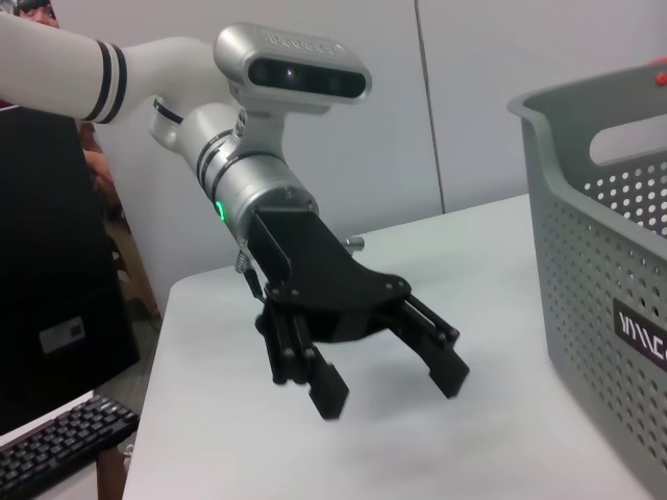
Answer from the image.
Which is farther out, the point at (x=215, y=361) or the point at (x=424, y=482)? The point at (x=215, y=361).
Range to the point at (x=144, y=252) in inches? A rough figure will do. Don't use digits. Thirty-two inches.
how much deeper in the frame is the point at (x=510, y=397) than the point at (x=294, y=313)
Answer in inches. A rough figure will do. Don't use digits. Four inches.
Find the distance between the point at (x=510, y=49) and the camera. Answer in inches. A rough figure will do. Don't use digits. Thirty inches.
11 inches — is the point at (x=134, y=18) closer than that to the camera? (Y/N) N.
